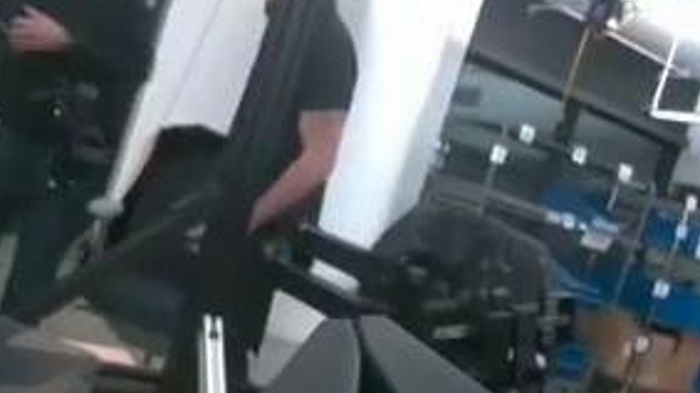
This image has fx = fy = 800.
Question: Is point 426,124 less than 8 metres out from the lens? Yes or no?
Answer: yes

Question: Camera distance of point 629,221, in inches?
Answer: 188.4

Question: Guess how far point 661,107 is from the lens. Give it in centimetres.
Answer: 495.2

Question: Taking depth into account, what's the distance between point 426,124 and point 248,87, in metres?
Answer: 3.228

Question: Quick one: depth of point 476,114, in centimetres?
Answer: 461.7

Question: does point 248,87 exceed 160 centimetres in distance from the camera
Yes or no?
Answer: no

